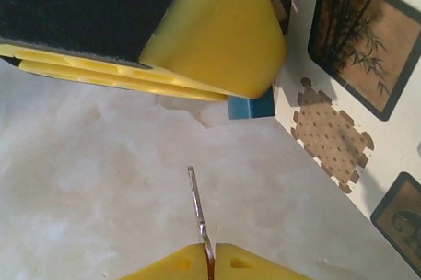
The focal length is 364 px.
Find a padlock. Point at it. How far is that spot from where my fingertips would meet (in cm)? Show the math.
Where the fingertips would meet: at (207, 265), depth ≈ 9.3 cm
Padlock: at (250, 106), depth ≈ 9.0 cm
Forward = object depth - fingertip depth = 9.0 - 9.3 = -0.3 cm
Right of the fingertips ≈ 1.0 cm
Down from the fingertips ≈ -4.1 cm
Straight-line distance = √(forward² + right² + down²) = √((-0.3)² + 1.0² + (-4.1)²) = 4.2 cm
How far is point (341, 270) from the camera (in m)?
0.136
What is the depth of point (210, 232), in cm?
15.6
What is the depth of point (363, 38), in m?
0.074
